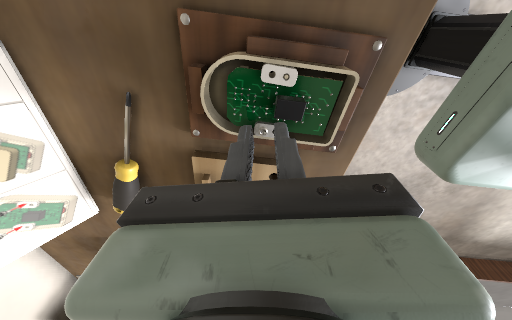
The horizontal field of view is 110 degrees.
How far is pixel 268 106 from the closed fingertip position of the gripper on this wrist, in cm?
2.9

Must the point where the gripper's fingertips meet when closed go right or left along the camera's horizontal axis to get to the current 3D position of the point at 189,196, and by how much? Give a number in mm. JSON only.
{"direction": "left", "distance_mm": 35}

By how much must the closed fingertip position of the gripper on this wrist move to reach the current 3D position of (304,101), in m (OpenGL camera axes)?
(0.035, 0.027, 0.005)

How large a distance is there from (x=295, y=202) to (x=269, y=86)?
124 mm

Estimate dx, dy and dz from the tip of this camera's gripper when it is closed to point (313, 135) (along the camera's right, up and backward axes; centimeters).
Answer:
(5.8, 0.4, -4.2)

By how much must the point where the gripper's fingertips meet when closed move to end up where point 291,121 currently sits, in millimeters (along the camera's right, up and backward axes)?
(29, 15, -18)

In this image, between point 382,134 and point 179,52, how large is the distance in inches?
50.42

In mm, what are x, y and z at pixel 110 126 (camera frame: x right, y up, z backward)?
(-186, 43, -231)

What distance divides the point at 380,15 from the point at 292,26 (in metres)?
0.077

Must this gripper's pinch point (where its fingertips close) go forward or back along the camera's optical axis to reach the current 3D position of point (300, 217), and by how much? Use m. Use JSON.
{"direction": "back", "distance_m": 0.099}

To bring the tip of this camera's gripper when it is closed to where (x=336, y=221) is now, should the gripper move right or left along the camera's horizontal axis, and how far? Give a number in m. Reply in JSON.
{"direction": "right", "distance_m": 0.019}

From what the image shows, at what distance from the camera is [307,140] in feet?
0.633

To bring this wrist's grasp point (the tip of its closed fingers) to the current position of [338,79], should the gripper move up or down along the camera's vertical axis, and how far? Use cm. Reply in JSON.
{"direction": "up", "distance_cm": 5.3}

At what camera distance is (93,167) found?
0.274 metres

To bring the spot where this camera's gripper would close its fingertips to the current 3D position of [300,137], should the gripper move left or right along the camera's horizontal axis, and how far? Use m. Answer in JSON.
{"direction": "right", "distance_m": 0.042}

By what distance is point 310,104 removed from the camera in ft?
0.555

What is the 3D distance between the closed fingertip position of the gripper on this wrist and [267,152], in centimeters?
8.6

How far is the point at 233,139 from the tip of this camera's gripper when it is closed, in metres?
0.071

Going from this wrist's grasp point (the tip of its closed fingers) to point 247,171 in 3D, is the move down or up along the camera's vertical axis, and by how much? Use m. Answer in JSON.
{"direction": "down", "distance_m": 0.031}

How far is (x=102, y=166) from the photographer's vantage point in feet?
0.892
